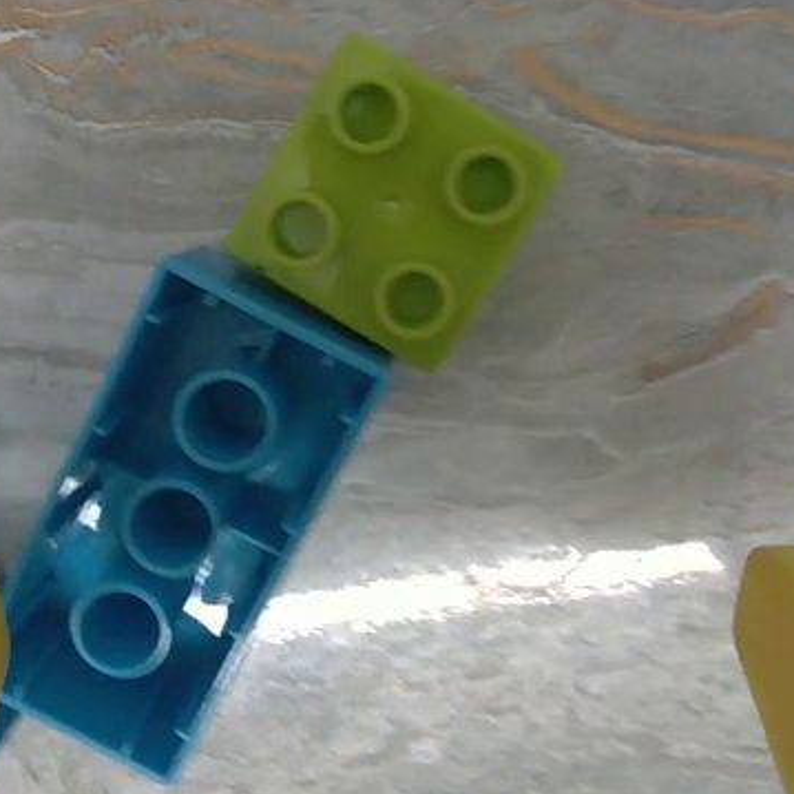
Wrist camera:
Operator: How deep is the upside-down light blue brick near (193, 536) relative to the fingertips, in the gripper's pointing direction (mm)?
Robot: 19 millimetres
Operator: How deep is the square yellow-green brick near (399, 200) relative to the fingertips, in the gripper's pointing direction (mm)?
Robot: 30 millimetres
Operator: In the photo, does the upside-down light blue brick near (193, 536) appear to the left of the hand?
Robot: Yep
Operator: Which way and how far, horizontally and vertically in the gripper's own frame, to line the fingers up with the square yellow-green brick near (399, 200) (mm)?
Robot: 4 millimetres to the right, then 34 millimetres up
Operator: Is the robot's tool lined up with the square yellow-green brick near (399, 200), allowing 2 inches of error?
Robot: Yep
